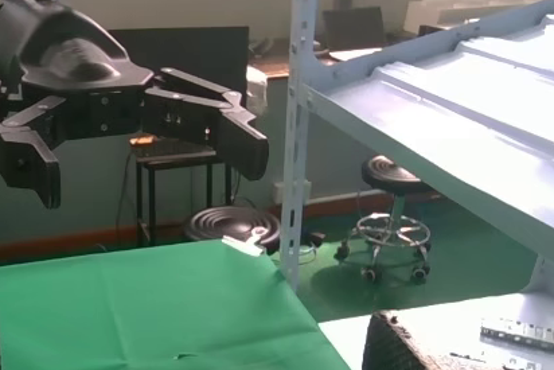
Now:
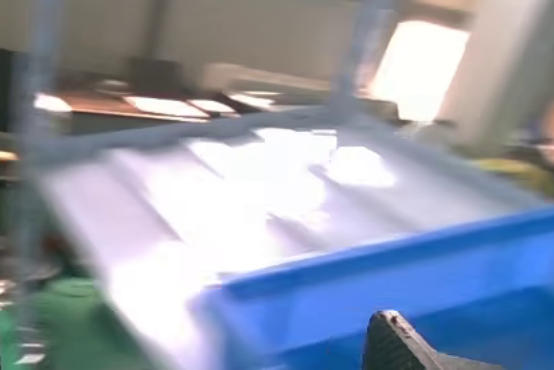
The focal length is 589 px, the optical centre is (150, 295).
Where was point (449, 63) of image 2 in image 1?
out of view
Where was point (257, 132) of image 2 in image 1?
[547, 19]
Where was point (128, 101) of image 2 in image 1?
[328, 58]
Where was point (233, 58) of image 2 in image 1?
out of view
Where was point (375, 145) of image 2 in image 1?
out of view
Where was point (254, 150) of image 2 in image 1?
[550, 35]
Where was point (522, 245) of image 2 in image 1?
out of view
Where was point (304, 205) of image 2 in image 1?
out of view
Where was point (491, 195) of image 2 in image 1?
out of view
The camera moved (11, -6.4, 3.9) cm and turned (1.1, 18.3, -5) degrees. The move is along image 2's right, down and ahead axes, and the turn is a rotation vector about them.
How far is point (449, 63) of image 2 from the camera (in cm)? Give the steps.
Match in image 1: out of view, so can't triangulate
Depth by eye ~ 293.5 cm
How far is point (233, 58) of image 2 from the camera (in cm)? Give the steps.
Match in image 1: out of view, so can't triangulate
Depth by eye ~ 276.6 cm
